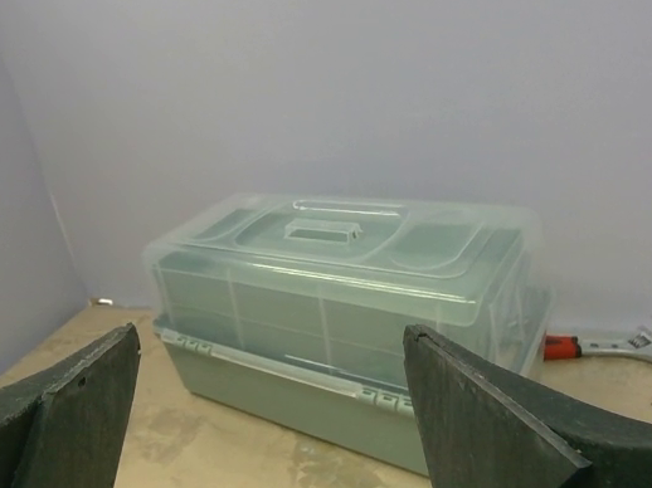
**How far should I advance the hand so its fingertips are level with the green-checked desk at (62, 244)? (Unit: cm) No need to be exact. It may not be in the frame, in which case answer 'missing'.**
missing

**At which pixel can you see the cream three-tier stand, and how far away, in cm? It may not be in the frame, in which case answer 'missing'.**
missing

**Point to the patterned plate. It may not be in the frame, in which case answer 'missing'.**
missing

